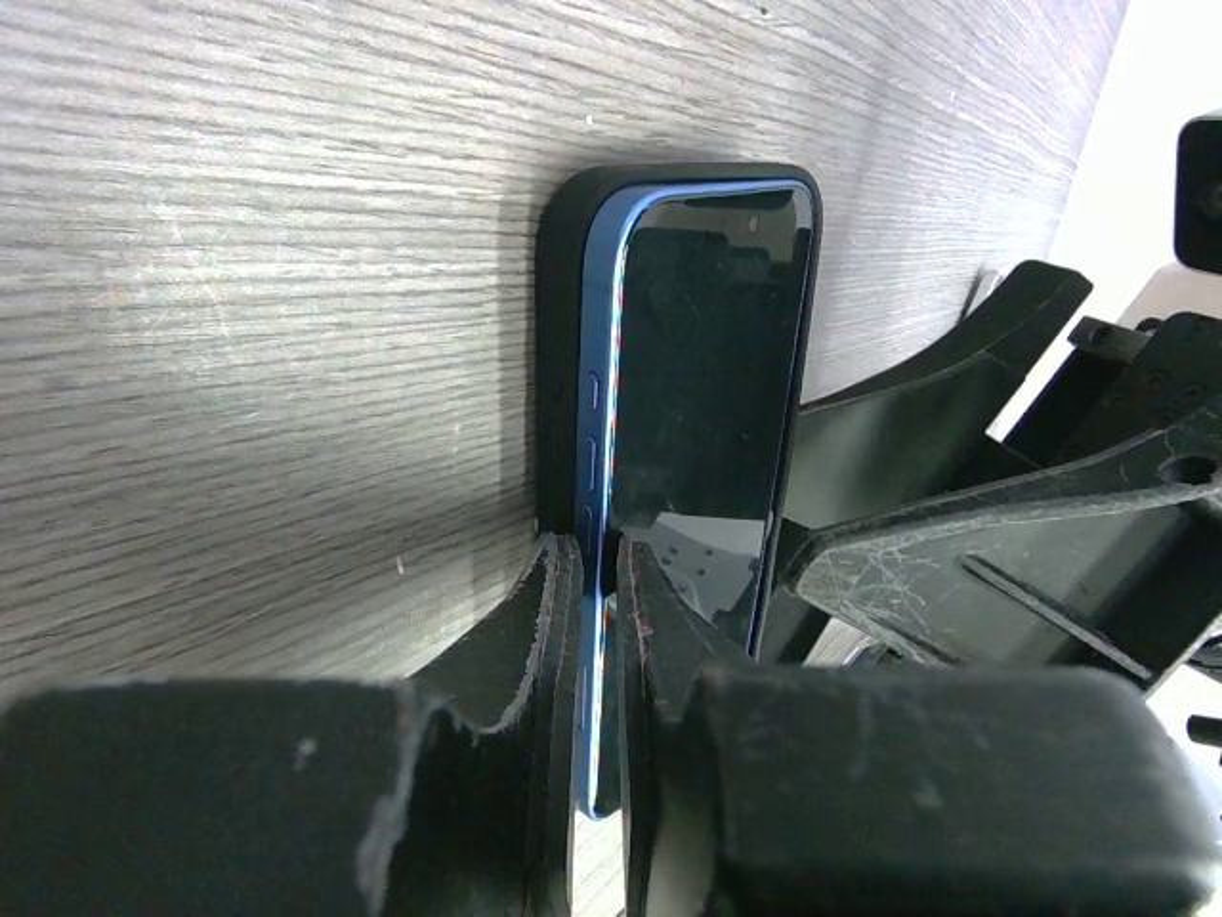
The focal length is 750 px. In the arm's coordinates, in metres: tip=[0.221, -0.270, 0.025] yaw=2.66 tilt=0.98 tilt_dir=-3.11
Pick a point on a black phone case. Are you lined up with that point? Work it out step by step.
Black phone case: pixel (566, 218)
Where the gripper would land if it went straight down: (541, 531)
Gap right in the picture ≈ 0.001 m
Gap up in the picture ≈ 0.064 m
Picture right, in the arm's axes = (cos(yaw), sin(yaw)) = (cos(2.66), sin(2.66)) = (-0.886, 0.463)
Picture up, in the arm's axes = (-sin(yaw), cos(yaw)) = (-0.463, -0.886)
Move = gap right × picture right + gap up × picture up = 0.001 × (-0.886, 0.463) + 0.064 × (-0.463, -0.886) = (-0.031, -0.056) m
Goal = tip + move = (0.221, -0.270) + (-0.031, -0.056) = (0.190, -0.326) m
Distance to move = √((-0.031)² + (-0.056)²) = 0.064 m
Lined up (within 0.02 m)? 0.064 ≥ 0.02, so no
